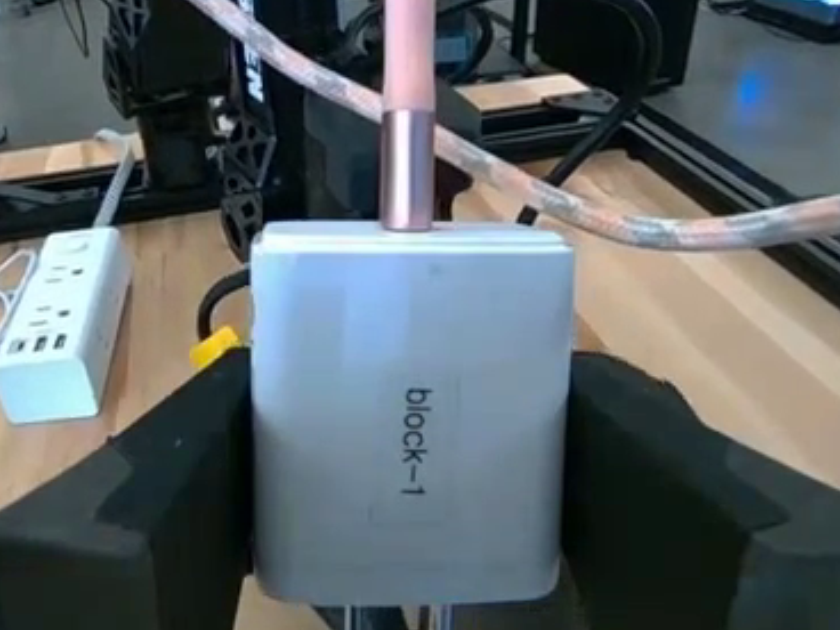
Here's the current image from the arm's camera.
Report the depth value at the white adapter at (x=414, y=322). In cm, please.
8.4
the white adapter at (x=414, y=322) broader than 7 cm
no
